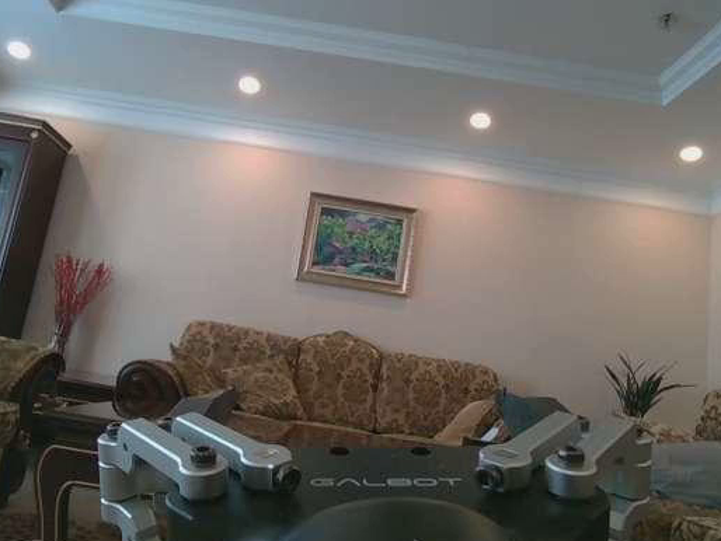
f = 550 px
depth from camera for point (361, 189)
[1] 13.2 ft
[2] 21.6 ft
1
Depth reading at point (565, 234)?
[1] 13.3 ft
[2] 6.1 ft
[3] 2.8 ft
1
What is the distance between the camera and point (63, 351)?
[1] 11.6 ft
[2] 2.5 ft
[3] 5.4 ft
1
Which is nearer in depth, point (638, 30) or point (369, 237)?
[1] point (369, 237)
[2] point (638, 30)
2
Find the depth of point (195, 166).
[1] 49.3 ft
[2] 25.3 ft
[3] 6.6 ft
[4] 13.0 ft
4
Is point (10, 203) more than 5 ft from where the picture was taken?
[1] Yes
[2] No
1
